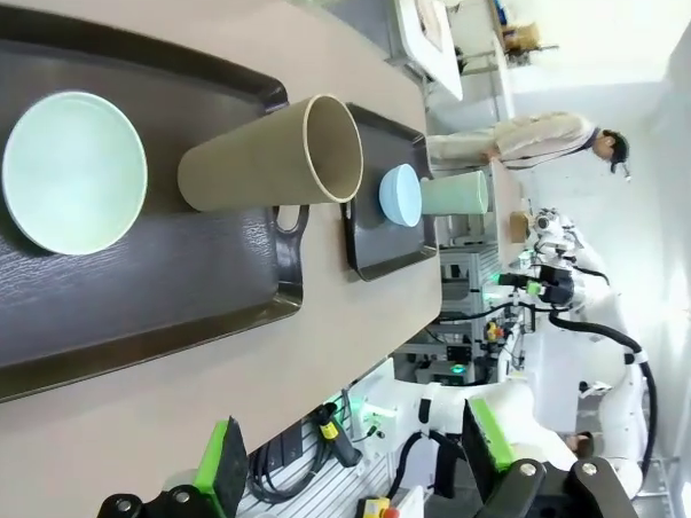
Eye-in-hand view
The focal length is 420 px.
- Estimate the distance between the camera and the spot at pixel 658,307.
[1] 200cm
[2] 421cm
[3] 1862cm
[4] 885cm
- 2
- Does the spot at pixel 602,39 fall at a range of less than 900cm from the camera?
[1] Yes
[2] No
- 1
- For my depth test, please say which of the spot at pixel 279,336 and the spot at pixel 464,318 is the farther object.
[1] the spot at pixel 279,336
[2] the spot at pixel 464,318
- 2
